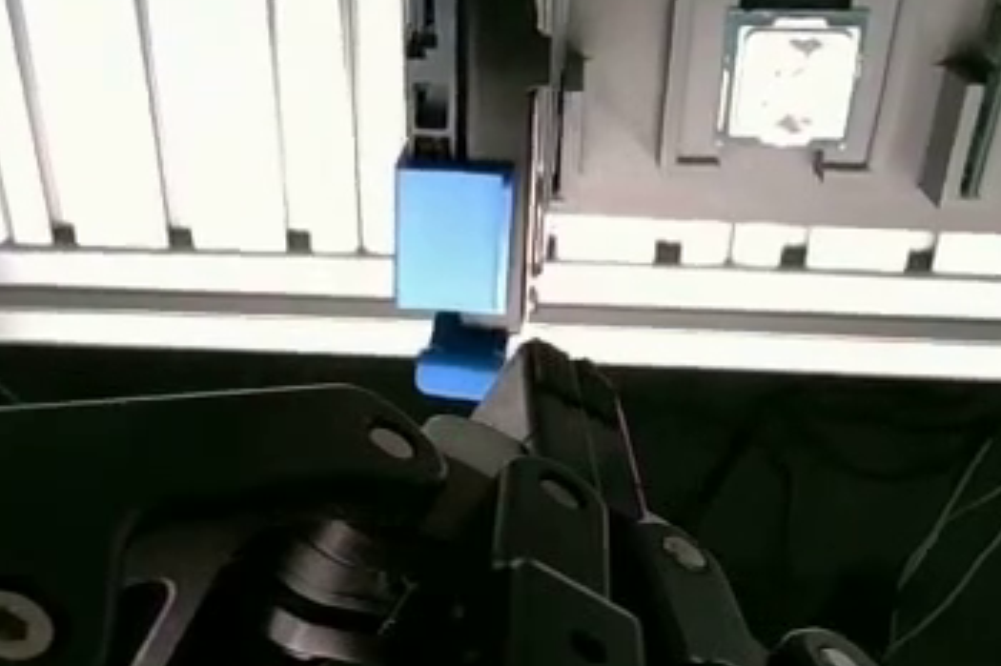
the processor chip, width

3.6 cm.

